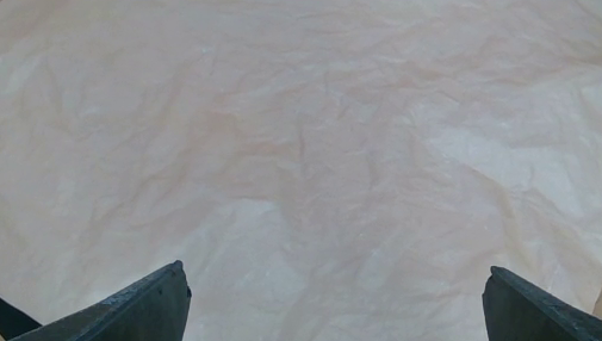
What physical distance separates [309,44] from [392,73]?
0.076 metres

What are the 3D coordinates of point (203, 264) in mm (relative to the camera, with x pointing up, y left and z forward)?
(-66, 68, 363)

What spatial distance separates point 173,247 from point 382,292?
0.494ft

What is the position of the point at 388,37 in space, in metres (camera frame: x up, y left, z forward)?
(0.116, -0.077, 0.459)

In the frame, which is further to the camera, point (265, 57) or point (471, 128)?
point (265, 57)

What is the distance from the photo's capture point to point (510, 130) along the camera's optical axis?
0.411 m

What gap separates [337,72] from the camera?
442 millimetres

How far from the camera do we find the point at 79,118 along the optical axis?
16.44 inches

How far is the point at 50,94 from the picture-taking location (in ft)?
1.402

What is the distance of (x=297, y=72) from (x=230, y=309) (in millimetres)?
204

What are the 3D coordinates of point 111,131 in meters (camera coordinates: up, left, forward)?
(0.029, 0.145, 0.413)

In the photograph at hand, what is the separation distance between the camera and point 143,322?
114 mm

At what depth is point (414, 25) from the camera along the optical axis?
1.523ft

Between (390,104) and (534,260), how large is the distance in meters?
0.168

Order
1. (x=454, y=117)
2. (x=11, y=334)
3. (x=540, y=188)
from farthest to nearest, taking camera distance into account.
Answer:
(x=454, y=117), (x=540, y=188), (x=11, y=334)

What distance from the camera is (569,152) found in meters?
0.400

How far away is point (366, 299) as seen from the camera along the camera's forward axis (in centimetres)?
35.6

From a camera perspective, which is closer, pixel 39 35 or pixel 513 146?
pixel 513 146

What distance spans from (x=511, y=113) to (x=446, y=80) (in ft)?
0.201

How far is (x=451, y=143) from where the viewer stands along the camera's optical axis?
40.9 cm

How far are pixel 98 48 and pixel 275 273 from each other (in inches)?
9.56

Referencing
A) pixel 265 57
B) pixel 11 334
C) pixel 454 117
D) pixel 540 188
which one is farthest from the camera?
pixel 265 57

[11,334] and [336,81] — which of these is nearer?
[11,334]
